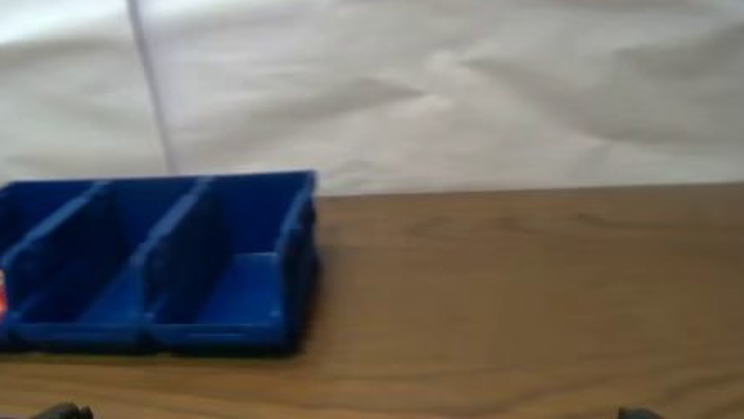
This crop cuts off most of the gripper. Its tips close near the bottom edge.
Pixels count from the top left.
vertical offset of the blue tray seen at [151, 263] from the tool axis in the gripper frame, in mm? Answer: down 121 millimetres
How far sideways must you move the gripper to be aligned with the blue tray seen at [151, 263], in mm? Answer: left 147 millimetres
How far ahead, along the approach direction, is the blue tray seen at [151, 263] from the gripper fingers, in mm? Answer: 253 millimetres
